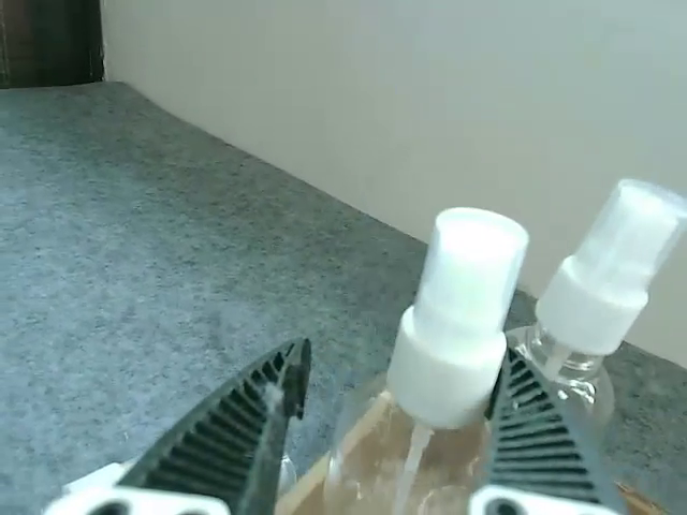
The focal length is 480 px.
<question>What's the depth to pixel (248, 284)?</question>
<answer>Roughly 29.3 cm.</answer>
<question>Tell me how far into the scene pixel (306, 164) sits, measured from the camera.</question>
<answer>Roughly 42.7 cm.</answer>
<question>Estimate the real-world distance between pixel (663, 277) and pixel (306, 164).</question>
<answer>Roughly 28.1 cm.</answer>
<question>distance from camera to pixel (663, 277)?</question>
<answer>Roughly 29.1 cm.</answer>
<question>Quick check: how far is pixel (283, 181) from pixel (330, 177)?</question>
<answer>Roughly 4.1 cm.</answer>
